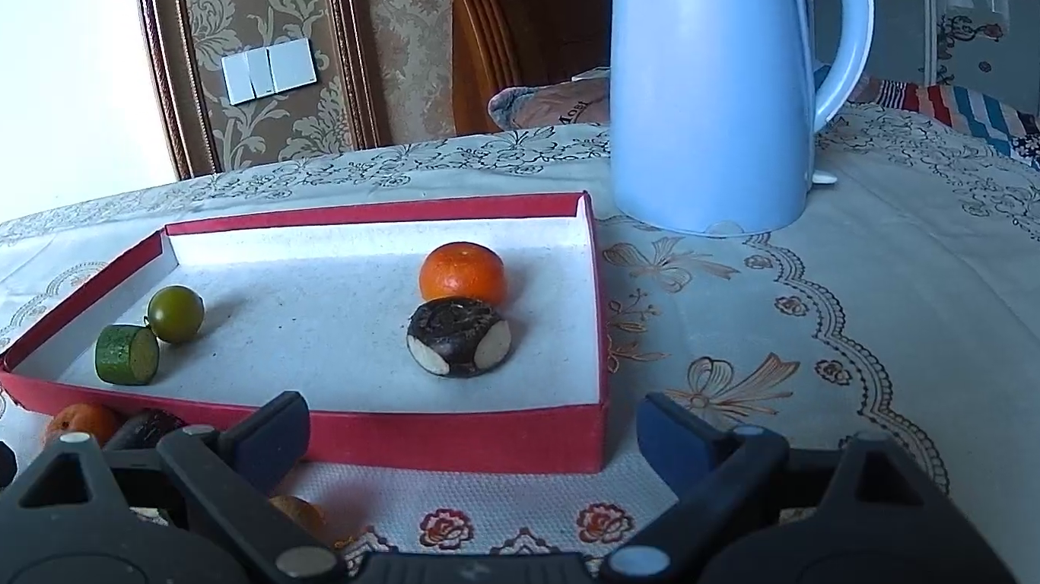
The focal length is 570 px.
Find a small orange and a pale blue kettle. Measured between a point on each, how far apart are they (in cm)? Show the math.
Small orange: at (453, 268), depth ~ 27.3 cm
Pale blue kettle: at (716, 107), depth ~ 31.8 cm
Difference in the image plane ~ 18.6 cm
Depth difference = 31.8 - 27.3 = 4.5 cm
Straight-line distance = sqrt(difference in the image plane**2 + depth difference**2) = sqrt(18.6**2 + 4.5**2) = 19.1 cm
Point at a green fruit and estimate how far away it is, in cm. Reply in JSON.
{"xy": [175, 309], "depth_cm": 28.9}
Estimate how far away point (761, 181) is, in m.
0.329
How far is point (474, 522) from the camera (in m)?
0.177
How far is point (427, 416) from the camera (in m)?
0.180
